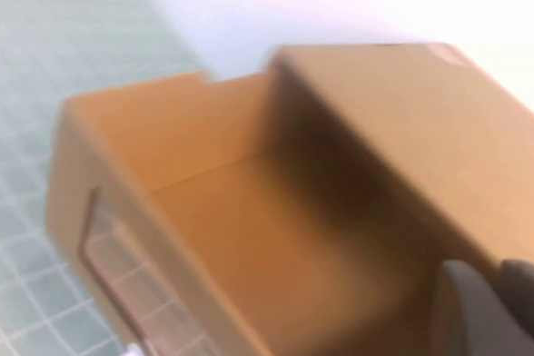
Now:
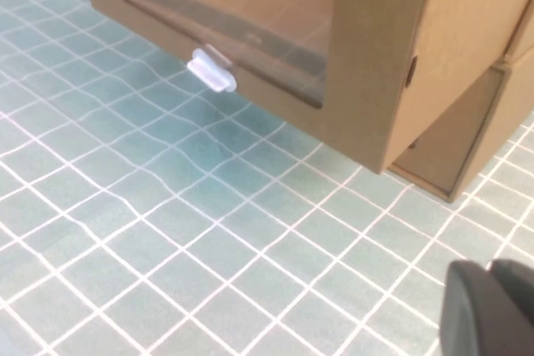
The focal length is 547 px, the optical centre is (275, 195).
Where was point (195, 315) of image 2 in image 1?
out of view
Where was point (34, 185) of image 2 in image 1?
out of view
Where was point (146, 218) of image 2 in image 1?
out of view
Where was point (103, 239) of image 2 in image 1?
out of view
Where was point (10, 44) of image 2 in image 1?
out of view
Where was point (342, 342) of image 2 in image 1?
out of view
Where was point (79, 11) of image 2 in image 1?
[28, 133]
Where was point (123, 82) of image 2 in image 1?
[48, 244]
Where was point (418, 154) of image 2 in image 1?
out of view
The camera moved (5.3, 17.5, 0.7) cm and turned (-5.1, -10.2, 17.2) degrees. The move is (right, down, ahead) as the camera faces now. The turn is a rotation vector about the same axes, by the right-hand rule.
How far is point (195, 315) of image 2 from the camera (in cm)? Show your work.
Same point in image 1: out of view, so can't triangulate
Depth ≈ 39.1 cm
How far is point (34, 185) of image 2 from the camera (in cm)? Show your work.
Same point in image 1: out of view, so can't triangulate
Depth ≈ 47.1 cm
